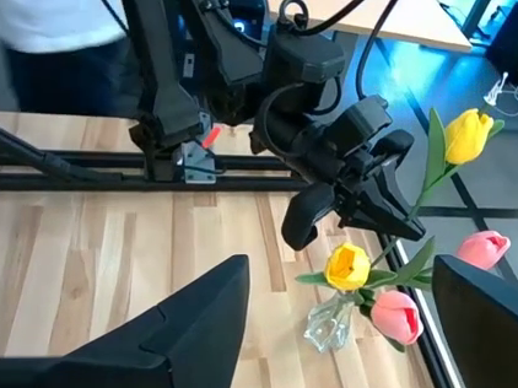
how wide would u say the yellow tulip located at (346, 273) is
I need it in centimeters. 3.2
